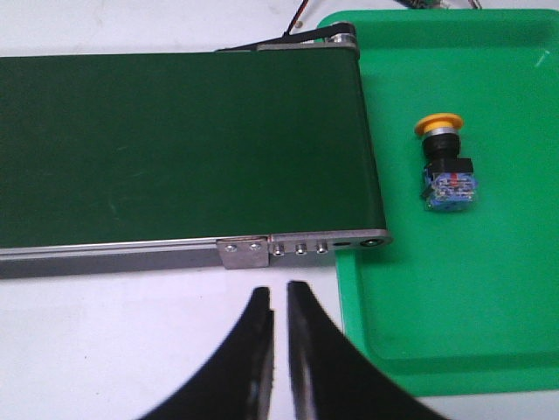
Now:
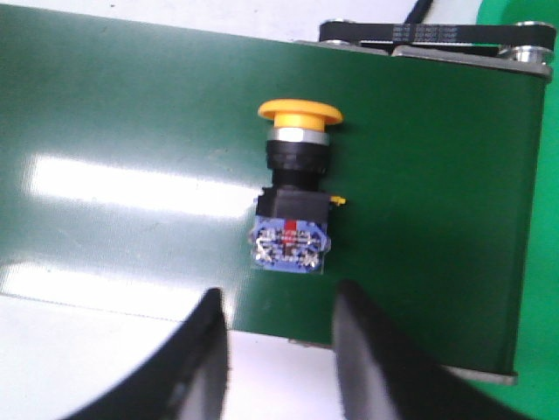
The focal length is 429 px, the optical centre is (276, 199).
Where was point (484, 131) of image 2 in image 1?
[324, 83]
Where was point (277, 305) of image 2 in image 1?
[204, 216]
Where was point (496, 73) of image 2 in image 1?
[323, 50]
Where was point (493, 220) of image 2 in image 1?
[345, 133]
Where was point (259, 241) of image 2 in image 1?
moved
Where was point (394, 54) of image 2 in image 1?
[256, 51]
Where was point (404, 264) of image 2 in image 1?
[292, 171]
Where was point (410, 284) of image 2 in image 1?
[299, 183]
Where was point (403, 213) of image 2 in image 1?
[284, 139]
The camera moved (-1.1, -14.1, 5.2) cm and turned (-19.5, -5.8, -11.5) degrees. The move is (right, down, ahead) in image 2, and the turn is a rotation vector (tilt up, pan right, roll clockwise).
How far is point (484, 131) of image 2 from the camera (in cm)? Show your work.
Match in image 1: (324, 83)
Lens distortion: small
Corrected for the turn = (324, 83) rotated by (19.5, 5.8, 11.5) degrees = (424, -81)
Disparity in y = -81 - 131 = -212 px
Pixels from centre = -81 - 199 = -280 px
Depth = (focal length * move down - pixels from centre * move ahead) / disparity = (429 * (-14.1) - (-280) * 5.2) / (-212) = (-6048.9 - (-1456)) / (-212) = -4592.9 / (-212) = 21.7 cm
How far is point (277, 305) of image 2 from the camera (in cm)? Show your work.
Match in image 1: (204, 216)
Lens distortion: small
Corrected for the turn = (204, 216) rotated by (19.5, 5.8, 11.5) degrees = (259, 56)
Disparity in y = 56 - 305 = -249 px
Pixels from centre = 56 - 199 = -143 px
Depth = (focal length * move down - pixels from centre * move ahead) / disparity = (429 * (-14.1) - (-143) * 5.2) / (-249) = (-6048.9 - (-743.6)) / (-249) = -5305.3 / (-249) = 21.3 cm
